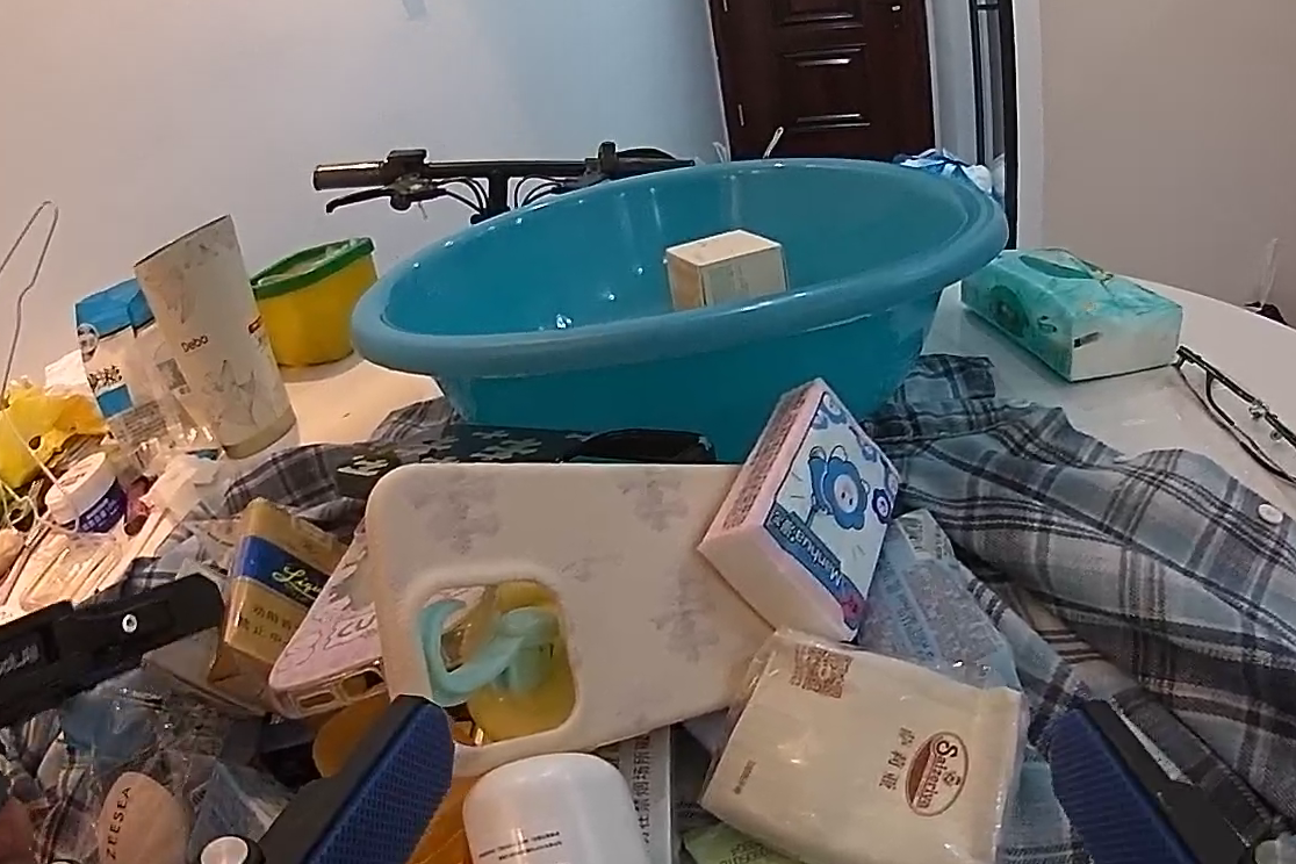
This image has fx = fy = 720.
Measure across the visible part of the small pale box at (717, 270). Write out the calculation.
True size ~ 7.2 cm
Edges: (669, 279), (783, 258)
Size in pixels = sqrt((783 - 669)**2 + (279 - 258)**2) = 116 px
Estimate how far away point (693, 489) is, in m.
0.206
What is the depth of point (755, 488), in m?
0.197
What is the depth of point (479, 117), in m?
1.377
